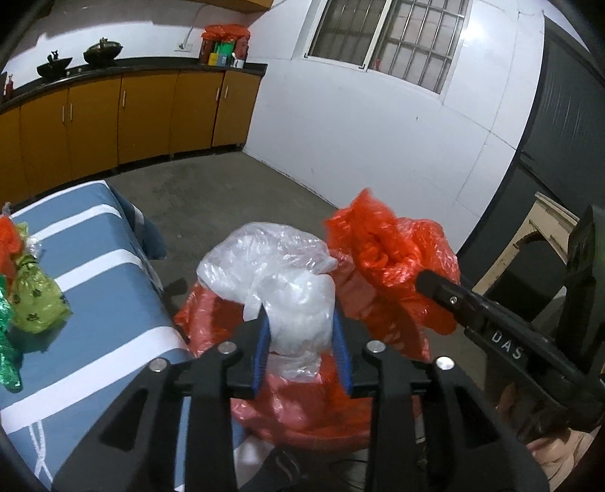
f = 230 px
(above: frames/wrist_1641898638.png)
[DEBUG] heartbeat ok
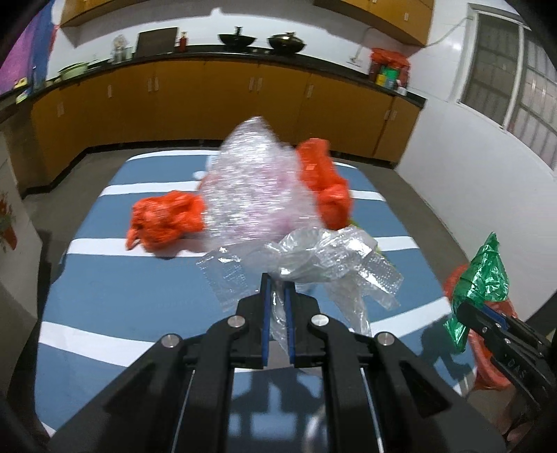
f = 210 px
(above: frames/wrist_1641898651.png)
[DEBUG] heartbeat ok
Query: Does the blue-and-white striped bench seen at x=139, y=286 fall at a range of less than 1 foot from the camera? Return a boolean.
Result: True
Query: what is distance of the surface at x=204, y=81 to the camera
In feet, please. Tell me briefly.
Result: The camera is 3.9 feet from the surface at x=204, y=81.
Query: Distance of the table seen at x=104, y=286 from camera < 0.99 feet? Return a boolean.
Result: True
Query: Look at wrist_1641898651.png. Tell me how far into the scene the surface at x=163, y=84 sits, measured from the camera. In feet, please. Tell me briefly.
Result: Maybe 3.7 feet.
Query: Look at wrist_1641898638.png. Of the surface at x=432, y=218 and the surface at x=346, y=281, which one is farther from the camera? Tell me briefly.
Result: The surface at x=432, y=218, I'd say.
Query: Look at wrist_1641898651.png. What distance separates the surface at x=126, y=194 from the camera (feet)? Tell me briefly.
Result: 1.0 feet, roughly.
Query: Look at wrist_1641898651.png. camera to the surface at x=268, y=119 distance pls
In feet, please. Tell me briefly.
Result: The surface at x=268, y=119 sits about 4.9 feet away.
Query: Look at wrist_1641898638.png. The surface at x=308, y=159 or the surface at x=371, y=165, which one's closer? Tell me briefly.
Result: Going with the surface at x=371, y=165.
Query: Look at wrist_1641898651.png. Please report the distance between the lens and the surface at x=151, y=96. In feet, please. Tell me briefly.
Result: Somewhere near 3.8 feet.
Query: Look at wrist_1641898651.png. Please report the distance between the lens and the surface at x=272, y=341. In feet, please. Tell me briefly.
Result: Close to 0.6 feet.
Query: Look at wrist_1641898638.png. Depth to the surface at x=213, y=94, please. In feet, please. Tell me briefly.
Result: About 4.6 feet.
